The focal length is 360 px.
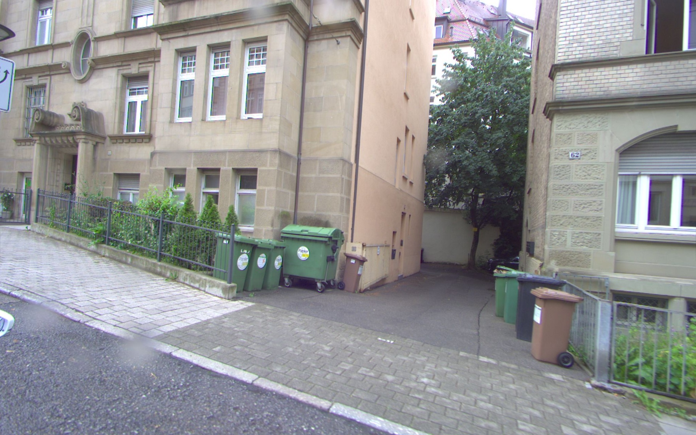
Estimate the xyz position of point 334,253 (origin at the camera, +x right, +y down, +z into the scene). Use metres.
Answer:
(-0.35, 0.60, 8.42)

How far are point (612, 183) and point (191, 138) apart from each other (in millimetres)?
9795

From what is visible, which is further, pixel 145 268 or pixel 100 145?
pixel 100 145

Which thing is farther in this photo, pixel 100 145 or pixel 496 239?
pixel 496 239

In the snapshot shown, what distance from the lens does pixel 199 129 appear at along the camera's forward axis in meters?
9.41

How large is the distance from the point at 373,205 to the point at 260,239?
4.20 m

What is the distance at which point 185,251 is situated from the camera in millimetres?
6913

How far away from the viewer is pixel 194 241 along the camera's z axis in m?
7.00

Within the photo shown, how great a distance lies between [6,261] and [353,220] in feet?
23.9

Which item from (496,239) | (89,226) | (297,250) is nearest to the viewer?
(297,250)

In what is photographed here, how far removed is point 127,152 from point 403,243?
36.3 ft

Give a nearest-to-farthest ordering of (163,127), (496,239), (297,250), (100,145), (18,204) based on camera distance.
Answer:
(297,250) → (163,127) → (100,145) → (18,204) → (496,239)

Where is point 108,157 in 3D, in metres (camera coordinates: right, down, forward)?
(-8.09, -2.24, 11.99)

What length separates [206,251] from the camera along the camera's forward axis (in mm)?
6998

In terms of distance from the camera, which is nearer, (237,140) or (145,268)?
(145,268)

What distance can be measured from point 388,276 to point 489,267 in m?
12.7

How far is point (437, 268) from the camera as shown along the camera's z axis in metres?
23.8

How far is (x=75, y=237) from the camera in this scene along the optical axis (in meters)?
9.02

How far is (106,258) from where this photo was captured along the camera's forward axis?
8.01m

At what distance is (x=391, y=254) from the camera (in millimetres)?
13984

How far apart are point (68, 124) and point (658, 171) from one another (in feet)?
55.8

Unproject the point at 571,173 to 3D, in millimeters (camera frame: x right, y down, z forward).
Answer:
(4510, -1043, 7265)

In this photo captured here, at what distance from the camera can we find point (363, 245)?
30.9ft
